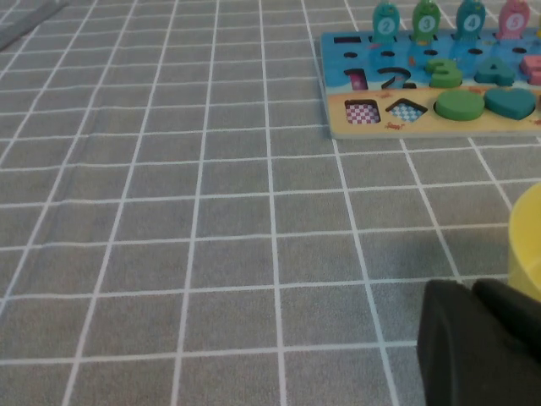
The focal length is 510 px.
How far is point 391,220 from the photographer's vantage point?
0.310 meters

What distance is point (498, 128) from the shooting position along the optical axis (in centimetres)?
37.3

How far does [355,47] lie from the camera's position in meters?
0.489

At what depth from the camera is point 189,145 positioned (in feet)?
1.254

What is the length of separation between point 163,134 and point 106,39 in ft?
0.686

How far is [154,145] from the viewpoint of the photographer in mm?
384

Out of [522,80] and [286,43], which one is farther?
[286,43]

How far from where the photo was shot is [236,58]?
1.619 feet

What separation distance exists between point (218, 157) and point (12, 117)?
0.188 m

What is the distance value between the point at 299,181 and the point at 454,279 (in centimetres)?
11.8

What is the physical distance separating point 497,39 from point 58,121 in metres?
0.405

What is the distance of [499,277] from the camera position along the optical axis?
0.896 feet

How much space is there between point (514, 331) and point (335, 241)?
20.6cm

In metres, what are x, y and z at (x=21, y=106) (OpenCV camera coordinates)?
(-0.212, -0.086, 0.439)

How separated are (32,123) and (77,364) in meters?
0.244

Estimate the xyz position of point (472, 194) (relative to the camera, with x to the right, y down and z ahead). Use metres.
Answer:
(0.126, -0.008, 0.325)

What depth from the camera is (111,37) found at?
0.546 m

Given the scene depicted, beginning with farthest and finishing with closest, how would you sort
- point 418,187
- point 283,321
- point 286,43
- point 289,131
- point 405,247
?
point 286,43, point 289,131, point 418,187, point 405,247, point 283,321

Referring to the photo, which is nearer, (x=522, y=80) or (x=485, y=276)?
(x=485, y=276)

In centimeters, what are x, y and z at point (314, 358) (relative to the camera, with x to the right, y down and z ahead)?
(2.0, 7.0, 24.1)

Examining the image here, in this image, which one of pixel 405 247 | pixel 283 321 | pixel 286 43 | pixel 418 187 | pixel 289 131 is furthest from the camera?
pixel 286 43

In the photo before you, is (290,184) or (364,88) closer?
(290,184)

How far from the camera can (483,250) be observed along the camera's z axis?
0.945 feet
